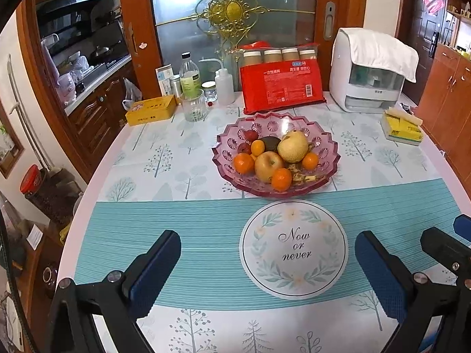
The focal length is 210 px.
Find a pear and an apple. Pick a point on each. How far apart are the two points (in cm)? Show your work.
Pear: at (293, 146), depth ≈ 42.4 cm
Apple: at (268, 166), depth ≈ 42.8 cm
Difference across the image ≈ 6.4 cm
Depth difference = 42.8 - 42.4 = 0.4 cm
Distance = √(difference across the image² + depth difference²) = √(6.4² + 0.4²) = 6.4 cm
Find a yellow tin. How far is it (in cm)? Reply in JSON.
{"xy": [150, 110], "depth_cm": 63.0}
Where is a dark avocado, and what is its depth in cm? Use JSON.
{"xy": [271, 144], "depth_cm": 47.5}
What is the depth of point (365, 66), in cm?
51.7
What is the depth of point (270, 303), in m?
0.29
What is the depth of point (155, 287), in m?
0.08
